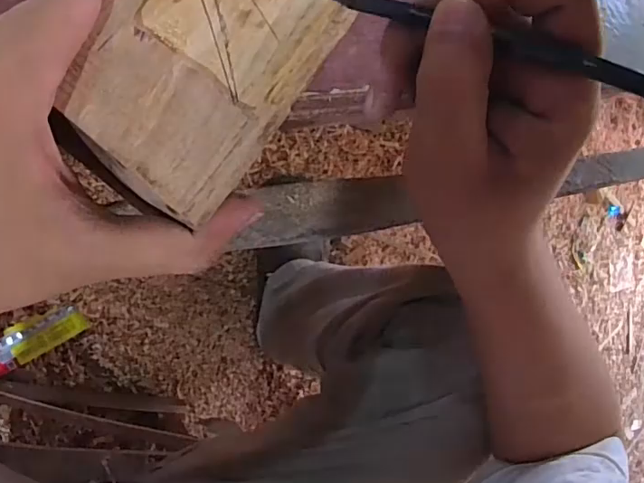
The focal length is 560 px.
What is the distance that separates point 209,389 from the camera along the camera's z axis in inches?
33.54

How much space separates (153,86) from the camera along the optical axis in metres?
0.166

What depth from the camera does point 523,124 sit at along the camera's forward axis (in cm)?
18.3

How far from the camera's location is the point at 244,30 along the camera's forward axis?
0.606ft

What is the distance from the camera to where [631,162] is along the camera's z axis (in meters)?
0.440
